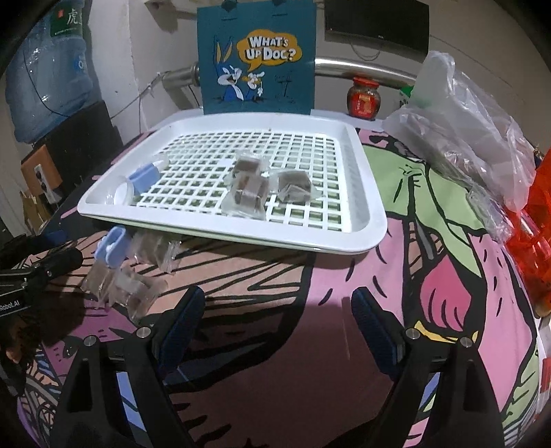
Operator: Would you say the point at (342, 187) sits under 0.3 m away from the camera?
Robot: Yep
Operator: What depth does the camera see the point at (173, 143) at, in meters? Tell me briefly.
Robot: Looks like 0.305 m.
Operator: Of the point at (303, 49) and the point at (422, 296), which lies nearer to the camera? Answer in a sentence.
Robot: The closer one is the point at (422, 296).
Operator: Which is the far one, the point at (231, 222) or the point at (101, 194)? Tell me briefly.
Robot: The point at (101, 194).
